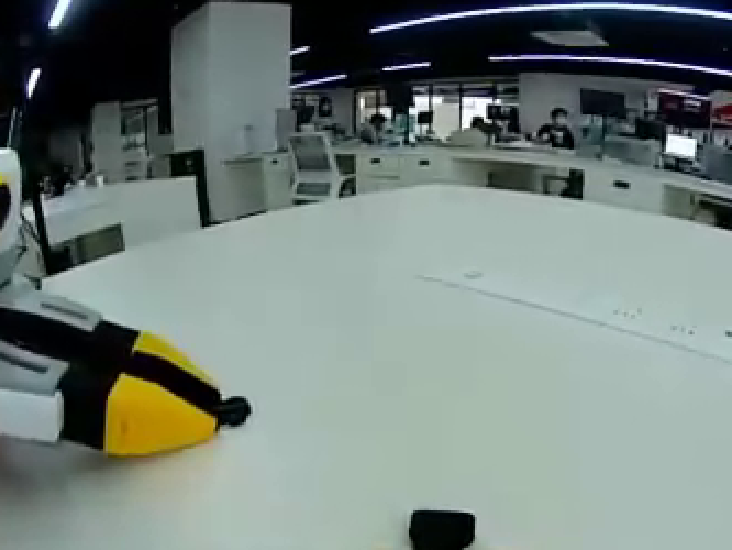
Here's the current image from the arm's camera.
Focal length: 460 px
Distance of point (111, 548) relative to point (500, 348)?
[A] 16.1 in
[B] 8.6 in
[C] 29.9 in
B

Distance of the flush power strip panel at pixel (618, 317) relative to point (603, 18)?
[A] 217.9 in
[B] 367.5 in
A

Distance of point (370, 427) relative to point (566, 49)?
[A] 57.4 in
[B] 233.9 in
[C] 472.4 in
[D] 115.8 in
B

